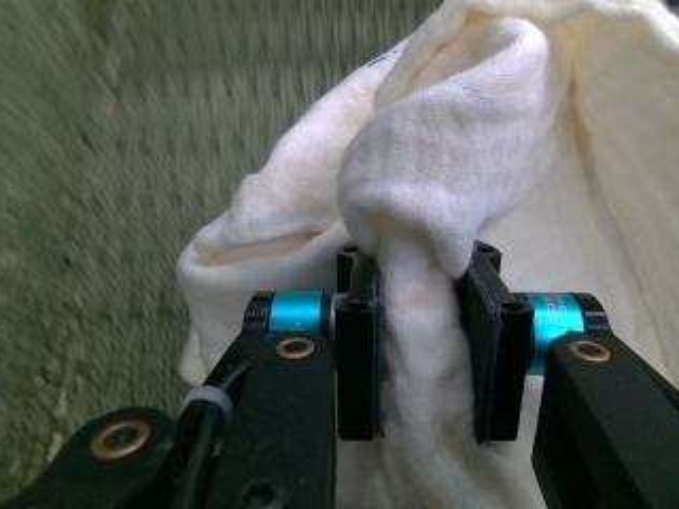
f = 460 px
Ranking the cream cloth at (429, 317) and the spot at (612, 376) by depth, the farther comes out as the cream cloth at (429, 317).
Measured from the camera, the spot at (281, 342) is 7.3 centimeters away.
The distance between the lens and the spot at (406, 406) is 8.7 centimeters.
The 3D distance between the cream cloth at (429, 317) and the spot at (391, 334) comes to 0.9 centimeters.
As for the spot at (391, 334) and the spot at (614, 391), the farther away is the spot at (391, 334).
